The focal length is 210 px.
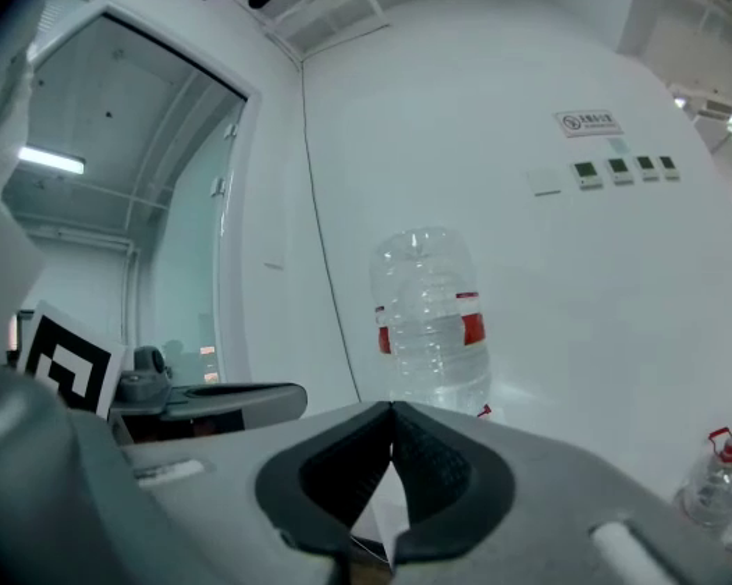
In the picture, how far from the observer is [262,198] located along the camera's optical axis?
865mm

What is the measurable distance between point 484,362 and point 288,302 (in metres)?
0.78

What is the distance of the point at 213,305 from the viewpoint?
2.267 ft

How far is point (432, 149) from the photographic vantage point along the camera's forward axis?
646mm

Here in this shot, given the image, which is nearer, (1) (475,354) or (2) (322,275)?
(1) (475,354)

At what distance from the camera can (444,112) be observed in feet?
2.06

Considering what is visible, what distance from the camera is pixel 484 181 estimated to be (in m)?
0.56

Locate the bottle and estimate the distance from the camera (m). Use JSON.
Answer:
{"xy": [430, 322], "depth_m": 0.390}

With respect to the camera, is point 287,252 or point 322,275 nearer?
point 322,275

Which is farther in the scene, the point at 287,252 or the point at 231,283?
the point at 287,252

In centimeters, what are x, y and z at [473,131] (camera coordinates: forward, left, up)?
(57.7, -36.9, 57.9)

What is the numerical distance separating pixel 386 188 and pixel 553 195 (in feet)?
1.85

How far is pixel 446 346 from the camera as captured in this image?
37.6 centimetres

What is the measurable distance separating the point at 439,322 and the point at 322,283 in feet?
1.77

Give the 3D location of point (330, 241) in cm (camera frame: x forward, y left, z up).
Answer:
(81.4, 14.1, 20.0)

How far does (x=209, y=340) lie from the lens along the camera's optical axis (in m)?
0.70

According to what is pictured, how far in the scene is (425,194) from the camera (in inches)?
25.62

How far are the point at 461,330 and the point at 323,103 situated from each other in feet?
4.41
